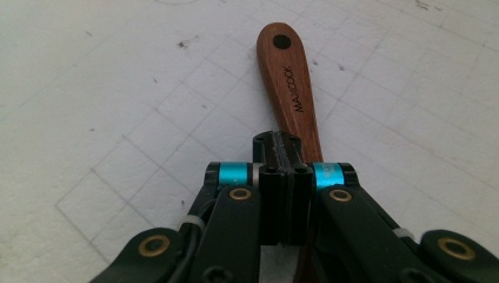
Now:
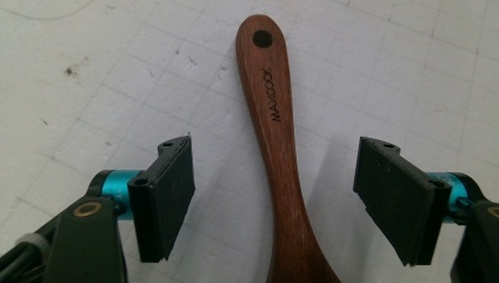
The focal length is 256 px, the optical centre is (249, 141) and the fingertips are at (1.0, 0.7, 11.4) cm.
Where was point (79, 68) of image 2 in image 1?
[189, 44]
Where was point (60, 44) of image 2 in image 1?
[178, 23]
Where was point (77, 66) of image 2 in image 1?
[188, 41]
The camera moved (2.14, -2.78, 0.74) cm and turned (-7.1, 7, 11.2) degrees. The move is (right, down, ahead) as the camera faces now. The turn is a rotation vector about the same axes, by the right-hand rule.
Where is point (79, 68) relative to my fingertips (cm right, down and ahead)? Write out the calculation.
In image 1: (189, 44)
Lens distortion: small
Corrected for the turn = (189, 44) rotated by (7.1, -7, -11.2) degrees = (127, 19)
Shift in y = 19 - 68 = -49 px
Pixels from centre = 19 - 141 = -122 px
Depth = (focal length * move down - pixels from centre * move ahead) / shift = (256 * (-2.78) - (-122) * 0.74) / (-49) = (-711.68 - (-90.28)) / (-49) = -621.4 / (-49) = 12.7 cm
Right of the camera = (x - centre x) * depth / focal length = (79 - 249) * 12.7 / 256 = -8.4 cm
Down from the camera = (y - centre y) * depth / focal length = (68 - 141) * 12.7 / 256 = -3.6 cm
From the fingertips = (right, down, depth) - fingertips = (-8.4, -3.6, 12.7) - (1.0, 0.7, 11.4) = (-9.4, -4.3, 1.3) cm
Between the fingers? no
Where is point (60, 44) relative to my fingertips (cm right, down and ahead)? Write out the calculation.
In image 1: (178, 23)
Lens distortion: small
Corrected for the turn = (178, 23) rotated by (7.1, -7, -11.2) degrees = (109, -3)
Shift in x = 109 - 60 = 49 px
Pixels from centre = 109 - 249 = -140 px
Depth = (focal length * move right - pixels from centre * move ahead) / shift = (256 * 2.14 - (-140) * 0.74) / 49 = (547.84 - (-103.6)) / 49 = 651.44 / 49 = 13.3 cm
Right of the camera = (x - centre x) * depth / focal length = (60 - 249) * 13.3 / 256 = -9.8 cm
Down from the camera = (y - centre y) * depth / focal length = (44 - 141) * 13.3 / 256 = -5.0 cm
From the fingertips = (right, down, depth) - fingertips = (-9.8, -5.0, 13.3) - (1.0, 0.7, 11.4) = (-10.8, -5.7, 1.9) cm
Between the fingers? no
